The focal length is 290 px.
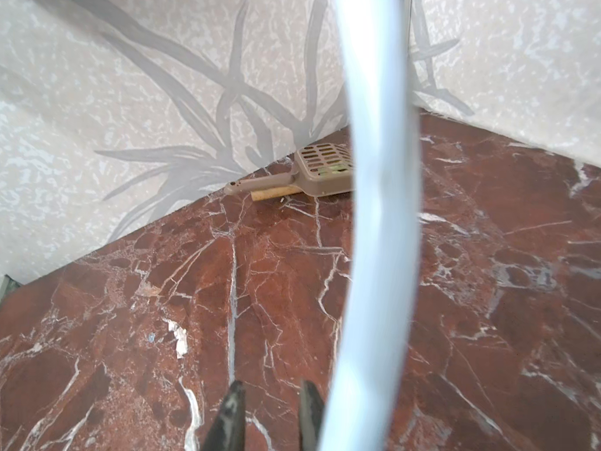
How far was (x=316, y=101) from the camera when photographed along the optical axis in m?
0.530

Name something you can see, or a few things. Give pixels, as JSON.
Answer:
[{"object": "cord", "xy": [377, 233]}]

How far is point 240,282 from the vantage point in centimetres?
32.6

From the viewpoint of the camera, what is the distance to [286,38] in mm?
453

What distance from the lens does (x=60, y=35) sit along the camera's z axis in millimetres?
321

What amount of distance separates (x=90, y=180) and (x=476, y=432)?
0.512 metres

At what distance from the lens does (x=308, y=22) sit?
458mm

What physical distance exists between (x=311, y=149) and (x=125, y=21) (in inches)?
11.03

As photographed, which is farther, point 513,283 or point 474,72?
point 474,72

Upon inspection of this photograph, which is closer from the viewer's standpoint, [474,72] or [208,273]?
[208,273]

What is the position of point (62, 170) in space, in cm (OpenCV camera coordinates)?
(-34.1, -7.3, 38.7)

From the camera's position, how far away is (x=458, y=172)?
389 mm

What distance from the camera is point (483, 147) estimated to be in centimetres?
41.5

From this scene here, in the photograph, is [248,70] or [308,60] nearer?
[248,70]

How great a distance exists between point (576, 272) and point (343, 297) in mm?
192

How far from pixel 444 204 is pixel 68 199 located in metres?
0.514

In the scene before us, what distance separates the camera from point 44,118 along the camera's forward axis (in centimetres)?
35.0

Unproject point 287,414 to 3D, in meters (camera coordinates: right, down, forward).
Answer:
(-0.011, 0.136, 0.227)
